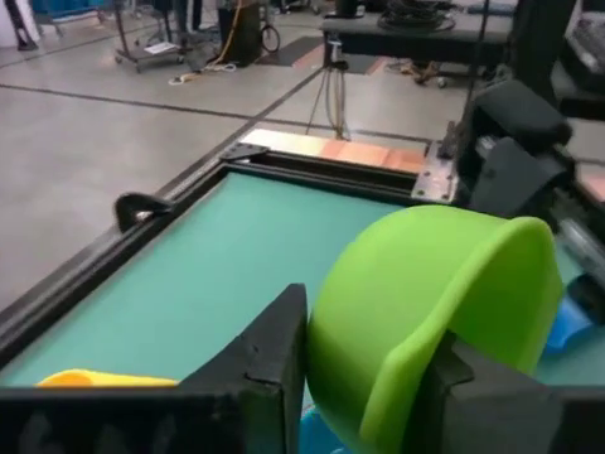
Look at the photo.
### Range to pixel (557, 206)?
17.6 cm, roughly.

### Estimate depth: pixel (40, 59).
The depth is 496.6 cm.

### Camera distance of pixel (28, 327)?
Estimated at 36.7 cm.

### please estimate depth for pixel (528, 227)
8.5 cm or so.

### Depth estimate for pixel (1, 154), please.
The depth is 285.9 cm.

### Less than 200 cm between the lens and pixel (400, 135)? Return a boolean.
false

### What is the distance between the camera and pixel (550, 33)?
About 38.0 cm from the camera.

### what is distance between pixel (557, 206) and pixel (550, 33)
Around 29.1 cm.

